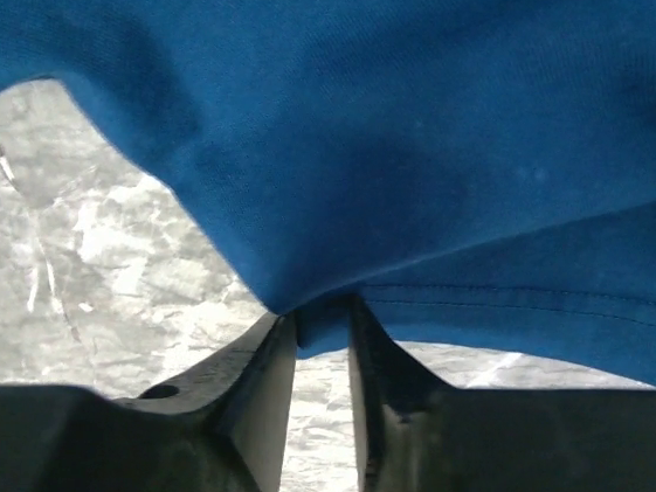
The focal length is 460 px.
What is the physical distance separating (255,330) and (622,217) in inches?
3.78

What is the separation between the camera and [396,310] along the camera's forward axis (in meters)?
0.139

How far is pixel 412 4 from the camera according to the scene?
0.086 metres

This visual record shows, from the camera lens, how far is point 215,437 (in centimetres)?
5.9

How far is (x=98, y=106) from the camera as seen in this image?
0.314ft

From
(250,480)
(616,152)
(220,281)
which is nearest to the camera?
(250,480)

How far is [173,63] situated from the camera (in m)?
0.095

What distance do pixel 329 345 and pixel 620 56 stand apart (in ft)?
0.361

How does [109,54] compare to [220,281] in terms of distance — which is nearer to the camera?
[109,54]

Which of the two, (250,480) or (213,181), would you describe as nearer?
(250,480)

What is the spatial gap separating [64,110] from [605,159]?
129mm

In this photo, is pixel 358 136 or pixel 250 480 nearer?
pixel 250 480

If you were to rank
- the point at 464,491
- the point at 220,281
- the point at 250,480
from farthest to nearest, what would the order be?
the point at 220,281 → the point at 250,480 → the point at 464,491

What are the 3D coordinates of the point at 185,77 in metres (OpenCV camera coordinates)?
(-0.030, -0.035, 0.097)

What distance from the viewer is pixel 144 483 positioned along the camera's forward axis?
1.82 inches

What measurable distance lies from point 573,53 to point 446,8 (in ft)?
0.087

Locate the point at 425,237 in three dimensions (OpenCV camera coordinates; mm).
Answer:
(24, -2, 116)

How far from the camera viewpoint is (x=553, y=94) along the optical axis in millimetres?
94

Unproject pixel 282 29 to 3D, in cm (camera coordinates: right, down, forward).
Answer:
(-0.9, -4.2, 9.1)

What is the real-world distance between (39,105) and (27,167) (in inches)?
0.83

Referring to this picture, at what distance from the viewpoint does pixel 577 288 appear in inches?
5.00

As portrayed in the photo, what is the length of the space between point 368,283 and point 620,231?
0.222ft

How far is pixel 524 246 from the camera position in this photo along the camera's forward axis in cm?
12.2
